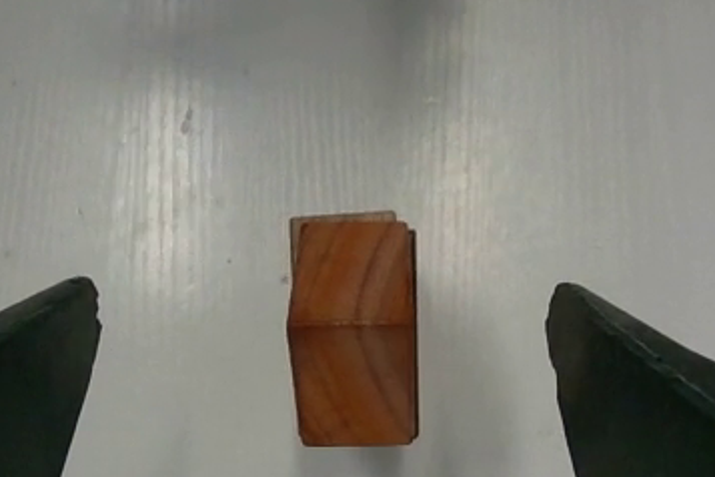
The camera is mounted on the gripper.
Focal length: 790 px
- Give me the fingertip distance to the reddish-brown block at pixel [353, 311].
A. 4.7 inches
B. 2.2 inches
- B
